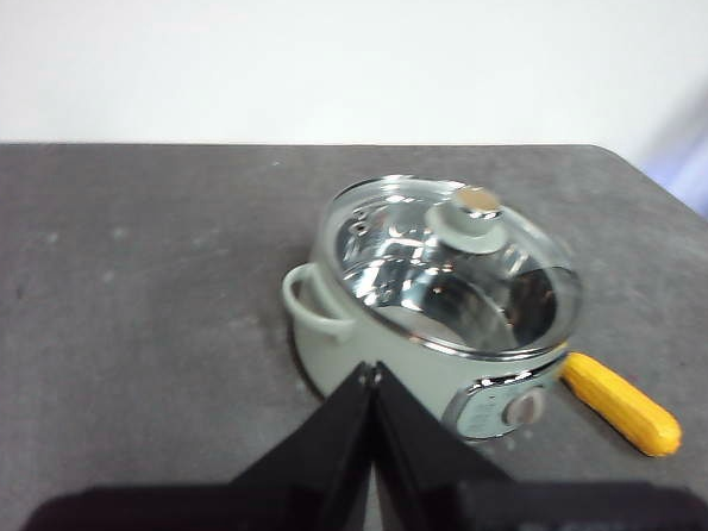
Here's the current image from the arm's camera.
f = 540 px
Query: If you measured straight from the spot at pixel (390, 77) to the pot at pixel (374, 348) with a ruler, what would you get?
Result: Approximately 22.5 inches
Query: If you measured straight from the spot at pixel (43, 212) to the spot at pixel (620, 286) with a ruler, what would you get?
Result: Approximately 28.7 inches
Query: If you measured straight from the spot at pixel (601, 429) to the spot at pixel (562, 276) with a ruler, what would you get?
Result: Approximately 6.7 inches
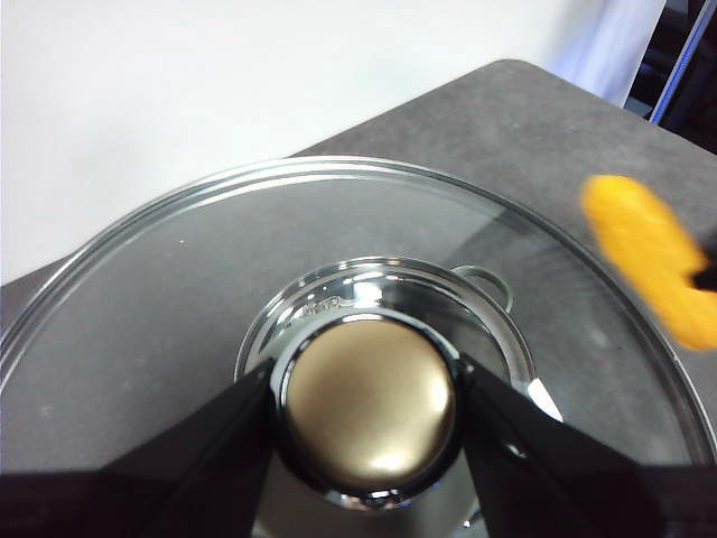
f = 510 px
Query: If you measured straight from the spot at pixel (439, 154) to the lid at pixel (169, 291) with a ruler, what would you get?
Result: Approximately 18.2 inches
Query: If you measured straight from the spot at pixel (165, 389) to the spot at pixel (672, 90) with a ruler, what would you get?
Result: Approximately 49.5 inches
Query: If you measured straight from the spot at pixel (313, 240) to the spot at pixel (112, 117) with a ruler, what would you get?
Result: Approximately 10.8 inches
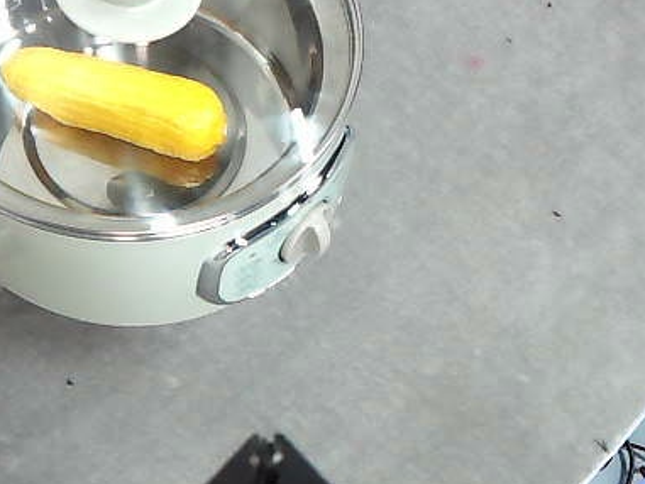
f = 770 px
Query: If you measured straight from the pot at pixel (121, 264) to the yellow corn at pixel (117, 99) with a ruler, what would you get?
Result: Approximately 4.5 inches
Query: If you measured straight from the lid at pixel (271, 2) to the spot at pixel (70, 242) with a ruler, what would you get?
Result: Approximately 8.0 inches
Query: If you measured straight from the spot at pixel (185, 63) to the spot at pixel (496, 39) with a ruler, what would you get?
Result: Approximately 9.9 inches
